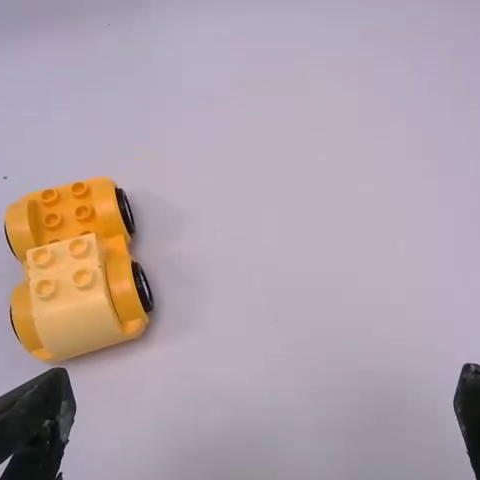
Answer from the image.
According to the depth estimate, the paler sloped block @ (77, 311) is 171 mm from the camera.
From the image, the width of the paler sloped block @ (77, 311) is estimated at 53 mm.
